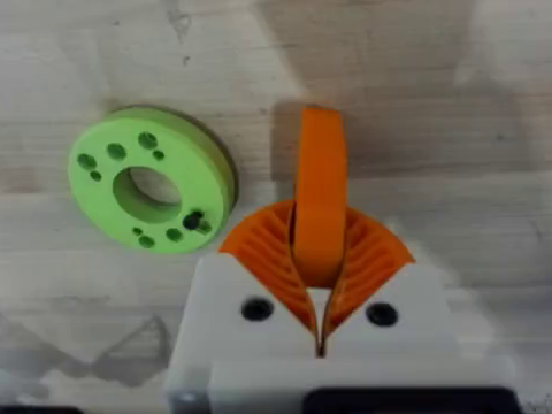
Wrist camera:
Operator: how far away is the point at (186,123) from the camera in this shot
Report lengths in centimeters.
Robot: 22.8 cm
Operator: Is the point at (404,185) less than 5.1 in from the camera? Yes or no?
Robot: no
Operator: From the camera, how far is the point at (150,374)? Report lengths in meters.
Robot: 0.368 m
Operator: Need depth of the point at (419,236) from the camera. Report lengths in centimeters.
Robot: 26.3 cm
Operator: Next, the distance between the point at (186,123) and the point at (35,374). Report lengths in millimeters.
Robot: 290 mm
